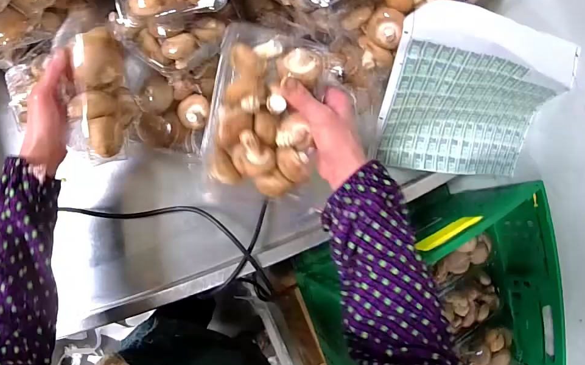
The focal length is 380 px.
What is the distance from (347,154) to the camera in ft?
1.240

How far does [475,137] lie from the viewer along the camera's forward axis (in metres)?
0.542

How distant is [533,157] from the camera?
0.543 m

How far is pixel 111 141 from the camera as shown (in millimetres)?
366

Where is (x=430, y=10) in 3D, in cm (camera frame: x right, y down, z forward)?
(16.6, -19.0, 37.4)

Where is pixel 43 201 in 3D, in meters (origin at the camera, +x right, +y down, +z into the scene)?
(-0.248, 0.020, 0.315)

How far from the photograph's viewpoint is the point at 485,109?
19.88 inches

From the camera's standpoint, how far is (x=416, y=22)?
384mm

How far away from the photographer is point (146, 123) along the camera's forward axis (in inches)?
18.00

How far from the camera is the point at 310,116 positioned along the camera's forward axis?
0.370 metres

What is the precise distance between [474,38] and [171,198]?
0.444 meters

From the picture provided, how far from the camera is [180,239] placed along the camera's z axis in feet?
1.650

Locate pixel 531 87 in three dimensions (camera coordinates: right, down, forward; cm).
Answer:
(35.5, -13.1, 45.0)
